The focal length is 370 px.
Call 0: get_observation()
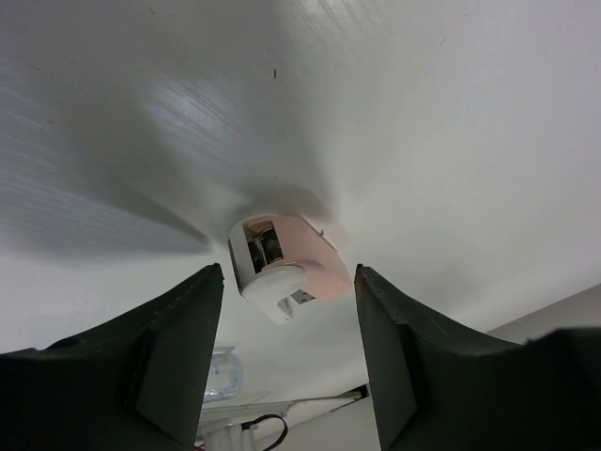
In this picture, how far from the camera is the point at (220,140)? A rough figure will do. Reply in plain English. The camera is 11 centimeters from the point at (220,140).
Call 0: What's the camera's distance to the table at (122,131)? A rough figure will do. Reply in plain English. Roughly 10 centimeters from the viewpoint.
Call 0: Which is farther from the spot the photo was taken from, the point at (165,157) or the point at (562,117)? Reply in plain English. My answer is the point at (562,117).
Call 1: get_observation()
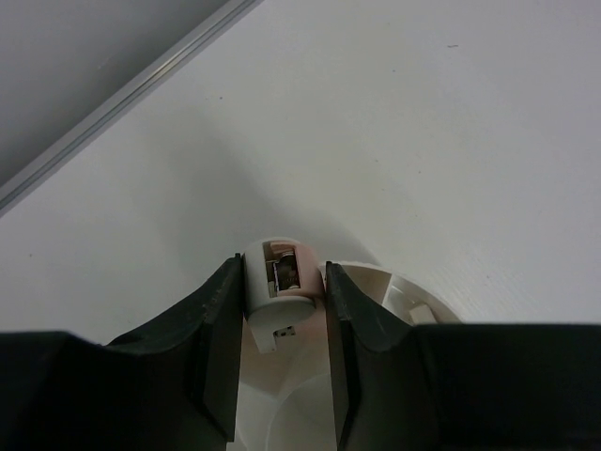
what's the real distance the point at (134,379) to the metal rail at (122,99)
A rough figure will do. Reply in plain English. 33 centimeters or so.
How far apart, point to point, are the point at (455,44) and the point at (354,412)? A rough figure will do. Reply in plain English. The distance is about 30 centimeters.
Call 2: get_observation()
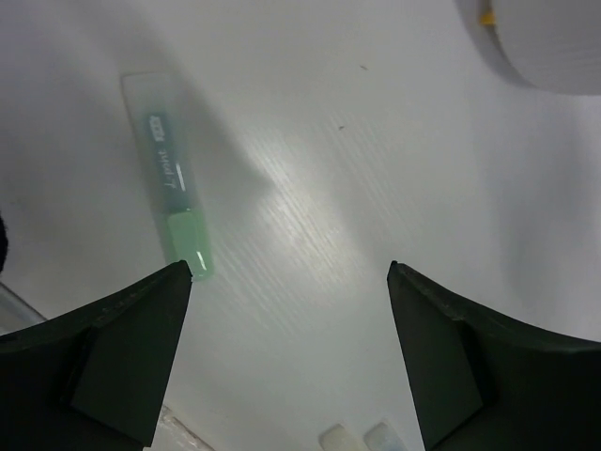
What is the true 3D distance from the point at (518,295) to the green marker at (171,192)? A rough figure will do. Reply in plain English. ~31 centimeters
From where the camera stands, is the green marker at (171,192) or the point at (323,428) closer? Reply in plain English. The closer one is the green marker at (171,192).
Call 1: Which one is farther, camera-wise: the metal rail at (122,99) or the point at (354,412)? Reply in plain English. That's the metal rail at (122,99).
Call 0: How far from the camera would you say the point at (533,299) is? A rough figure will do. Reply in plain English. Its depth is about 46 centimeters.
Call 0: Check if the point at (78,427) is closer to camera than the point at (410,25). Yes.
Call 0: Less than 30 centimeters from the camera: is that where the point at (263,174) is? Yes.
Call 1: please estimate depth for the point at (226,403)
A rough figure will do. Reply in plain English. It's roughly 11 centimeters from the lens.
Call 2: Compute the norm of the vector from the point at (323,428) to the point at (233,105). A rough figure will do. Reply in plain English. Straight line: 25 centimeters.
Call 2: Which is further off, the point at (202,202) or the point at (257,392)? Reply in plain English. The point at (257,392) is further away.
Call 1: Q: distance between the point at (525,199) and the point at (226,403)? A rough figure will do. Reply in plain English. Around 26 centimeters, point to point.
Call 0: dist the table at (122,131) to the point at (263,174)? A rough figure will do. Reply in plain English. Just about 5 centimeters.
